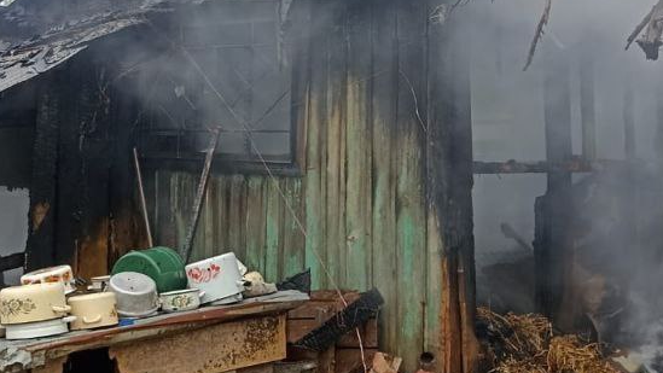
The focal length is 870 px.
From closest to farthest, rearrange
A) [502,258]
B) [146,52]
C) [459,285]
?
1. [459,285]
2. [146,52]
3. [502,258]

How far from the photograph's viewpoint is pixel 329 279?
6935 mm

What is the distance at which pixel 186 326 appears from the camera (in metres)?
5.47

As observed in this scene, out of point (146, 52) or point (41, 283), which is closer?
point (41, 283)

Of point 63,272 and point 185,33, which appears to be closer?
point 63,272

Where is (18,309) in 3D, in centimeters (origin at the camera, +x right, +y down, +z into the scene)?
(-181, 71, 505)

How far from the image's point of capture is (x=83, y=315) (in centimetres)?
514

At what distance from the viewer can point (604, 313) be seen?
8.57 meters

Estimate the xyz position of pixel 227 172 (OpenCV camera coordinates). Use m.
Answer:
(-0.91, -0.13, 7.55)

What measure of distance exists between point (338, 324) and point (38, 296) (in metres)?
2.30

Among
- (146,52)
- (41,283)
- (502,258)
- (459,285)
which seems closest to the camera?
(41,283)

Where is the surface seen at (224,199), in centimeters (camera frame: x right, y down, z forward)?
(-94, 11, 759)

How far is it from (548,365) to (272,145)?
2781 millimetres

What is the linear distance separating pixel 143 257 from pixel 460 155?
240cm

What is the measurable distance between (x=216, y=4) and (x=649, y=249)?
17.3 feet

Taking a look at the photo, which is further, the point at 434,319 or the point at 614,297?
the point at 614,297

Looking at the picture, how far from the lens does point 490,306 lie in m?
8.39

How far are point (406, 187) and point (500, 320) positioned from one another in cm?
160

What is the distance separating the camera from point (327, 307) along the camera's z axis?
6674 mm

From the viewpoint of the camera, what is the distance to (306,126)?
700cm

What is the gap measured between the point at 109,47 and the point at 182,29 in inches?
26.6

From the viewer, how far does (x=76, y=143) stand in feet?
24.8

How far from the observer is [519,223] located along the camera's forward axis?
986 centimetres
